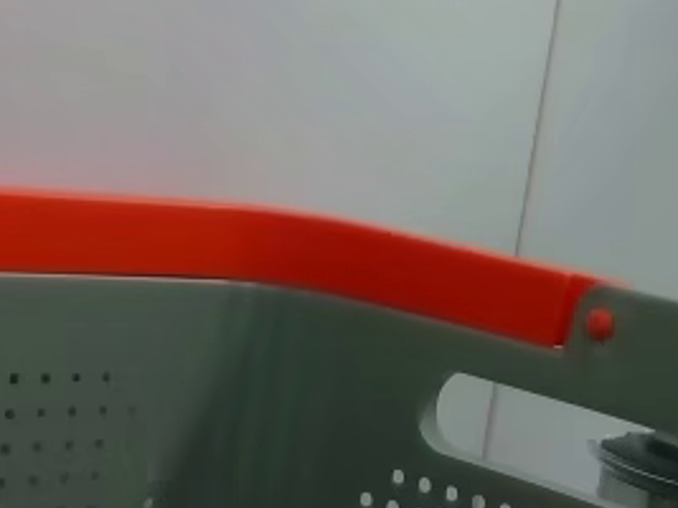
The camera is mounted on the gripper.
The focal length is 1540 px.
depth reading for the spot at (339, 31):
0.54 metres
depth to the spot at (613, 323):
0.44 metres
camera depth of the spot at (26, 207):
0.45 metres
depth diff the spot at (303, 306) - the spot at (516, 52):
-0.11 metres
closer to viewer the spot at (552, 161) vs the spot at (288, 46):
the spot at (288, 46)
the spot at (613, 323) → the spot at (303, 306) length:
0.11 metres
